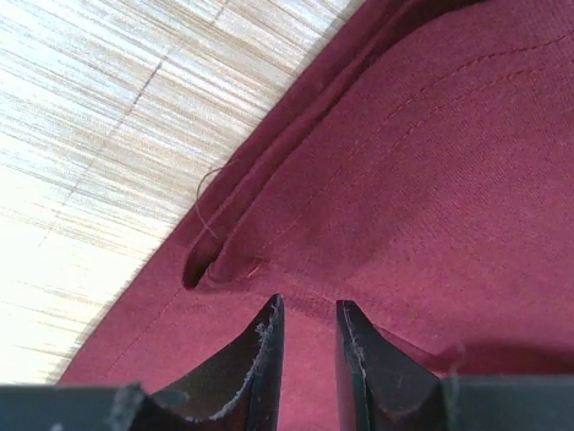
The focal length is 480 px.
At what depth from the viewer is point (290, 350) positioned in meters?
0.188

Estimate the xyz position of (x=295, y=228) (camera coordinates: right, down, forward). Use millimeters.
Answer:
(3, 4, 145)

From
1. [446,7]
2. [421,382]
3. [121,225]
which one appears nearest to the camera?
[421,382]

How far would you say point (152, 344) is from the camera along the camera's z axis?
0.590 feet

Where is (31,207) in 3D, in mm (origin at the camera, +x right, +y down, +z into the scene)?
(-71, -2, 139)

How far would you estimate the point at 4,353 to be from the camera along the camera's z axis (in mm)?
181

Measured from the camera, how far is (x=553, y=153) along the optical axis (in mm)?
126

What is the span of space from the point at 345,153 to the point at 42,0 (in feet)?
0.246

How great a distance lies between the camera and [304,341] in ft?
0.604

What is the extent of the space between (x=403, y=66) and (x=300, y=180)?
0.132 ft

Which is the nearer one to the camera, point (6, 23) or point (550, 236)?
point (6, 23)

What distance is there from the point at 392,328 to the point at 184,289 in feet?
0.265

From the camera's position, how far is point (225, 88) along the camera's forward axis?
0.391 ft

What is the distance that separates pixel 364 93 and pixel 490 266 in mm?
83

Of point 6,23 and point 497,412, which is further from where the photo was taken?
point 6,23

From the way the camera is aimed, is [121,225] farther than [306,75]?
Yes

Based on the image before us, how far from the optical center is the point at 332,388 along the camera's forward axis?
0.693ft

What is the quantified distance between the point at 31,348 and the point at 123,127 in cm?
10.4

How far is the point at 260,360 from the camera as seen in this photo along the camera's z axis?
93mm

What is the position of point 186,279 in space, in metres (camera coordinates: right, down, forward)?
(-0.032, 0.020, 0.154)

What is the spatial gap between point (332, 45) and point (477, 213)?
0.226ft

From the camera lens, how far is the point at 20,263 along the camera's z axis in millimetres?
153

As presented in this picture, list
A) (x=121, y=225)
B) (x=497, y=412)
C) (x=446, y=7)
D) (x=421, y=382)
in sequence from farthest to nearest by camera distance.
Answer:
(x=121, y=225) > (x=446, y=7) > (x=421, y=382) > (x=497, y=412)
